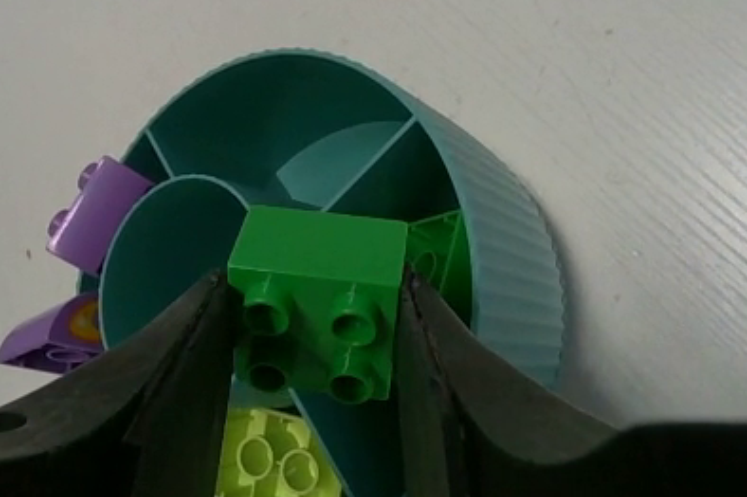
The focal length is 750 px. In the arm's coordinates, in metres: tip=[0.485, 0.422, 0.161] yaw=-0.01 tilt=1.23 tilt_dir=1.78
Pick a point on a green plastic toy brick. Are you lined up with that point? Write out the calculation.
Green plastic toy brick: pixel (275, 471)
Spot straight below the gripper: (318, 289)
Gap right in the image ≈ -0.062 m
Gap up in the image ≈ -0.040 m
Image right, in the arm's axes = (cos(yaw), sin(yaw)) = (cos(-0.01), sin(-0.01)) = (1.000, -0.010)
Image up, in the arm's axes = (-sin(yaw), cos(yaw)) = (0.010, 1.000)
Move = gap right * image right + gap up * image up = -0.062 * (1.000, -0.010) + (-0.040) * (0.010, 1.000) = (-0.062, -0.039) m
New position = tip + move = (0.485, 0.422) + (-0.062, -0.039) = (0.423, 0.383) m
Length of the move = sqrt((-0.062)^2 + (-0.039)^2) = 0.073 m
Lined up (within 0.02 m)? 0.073 >= 0.02, so no
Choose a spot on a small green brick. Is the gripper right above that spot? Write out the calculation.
Small green brick: pixel (438, 253)
Spot straight below the gripper: (318, 289)
Gap right in the image ≈ -0.002 m
Gap up in the image ≈ 0.020 m
Image right, in the arm's axes = (cos(yaw), sin(yaw)) = (cos(-0.01), sin(-0.01)) = (1.000, -0.010)
Image up, in the arm's axes = (-sin(yaw), cos(yaw)) = (0.010, 1.000)
Move = gap right * image right + gap up * image up = -0.002 * (1.000, -0.010) + 0.020 * (0.010, 1.000) = (-0.002, 0.020) m
New position = tip + move = (0.485, 0.422) + (-0.002, 0.020) = (0.483, 0.442) m
Length of the move = sqrt((-0.002)^2 + 0.020^2) = 0.02010 m
Lined up (within 0.02 m)? 0.02010 >= 0.02, so no
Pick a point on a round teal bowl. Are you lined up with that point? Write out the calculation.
Round teal bowl: pixel (283, 128)
Spot straight below the gripper: (318, 289)
Gap right in the image ≈ -0.074 m
Gap up in the image ≈ 0.079 m
Image right, in the arm's axes = (cos(yaw), sin(yaw)) = (cos(-0.01), sin(-0.01)) = (1.000, -0.010)
Image up, in the arm's axes = (-sin(yaw), cos(yaw)) = (0.010, 1.000)
Move = gap right * image right + gap up * image up = -0.074 * (1.000, -0.010) + 0.079 * (0.010, 1.000) = (-0.073, 0.080) m
New position = tip + move = (0.485, 0.422) + (-0.073, 0.080) = (0.412, 0.502) m
Length of the move = sqrt((-0.073)^2 + 0.080^2) = 0.108 m
Lined up (within 0.02 m)? 0.108 >= 0.02, so no
